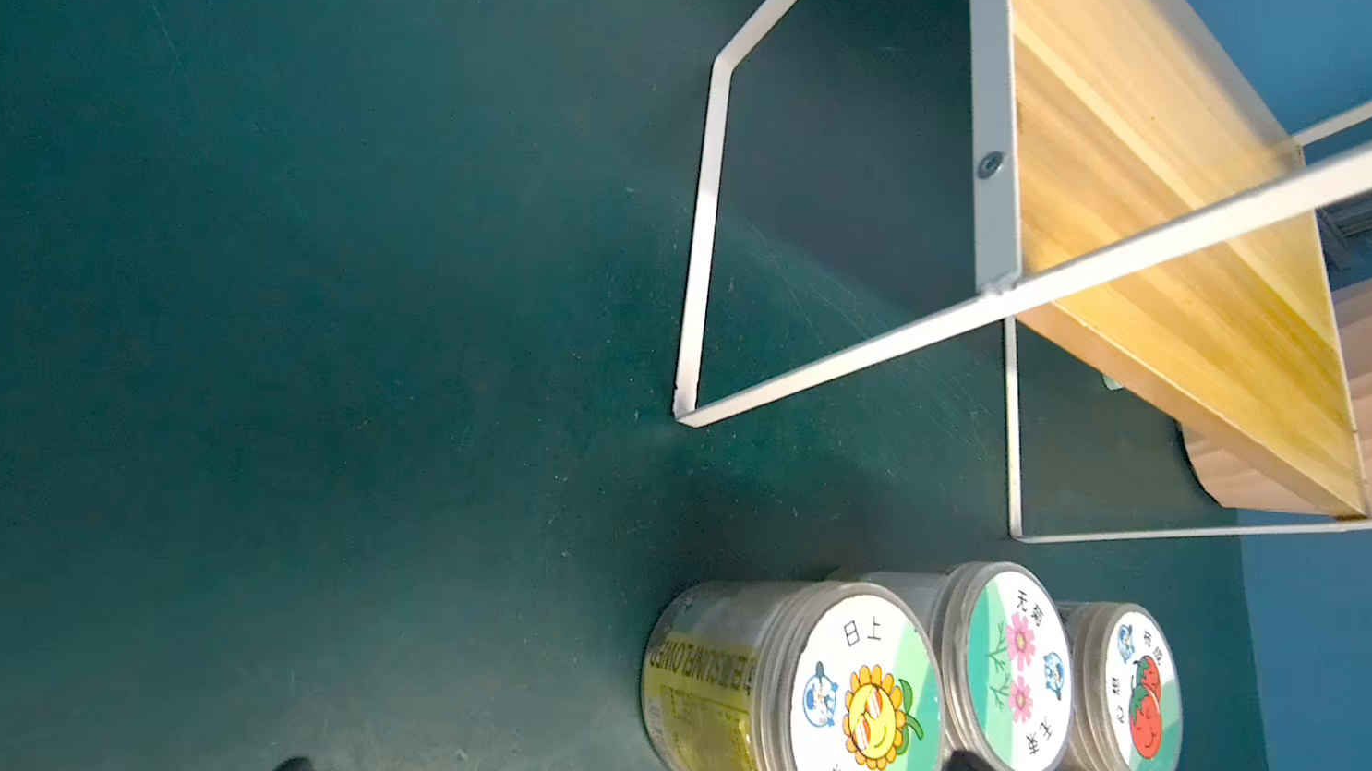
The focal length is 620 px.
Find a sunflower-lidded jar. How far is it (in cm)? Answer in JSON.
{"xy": [792, 701], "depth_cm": 19.0}
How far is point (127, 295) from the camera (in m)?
0.191
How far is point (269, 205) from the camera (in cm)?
21.5
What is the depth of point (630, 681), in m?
0.255
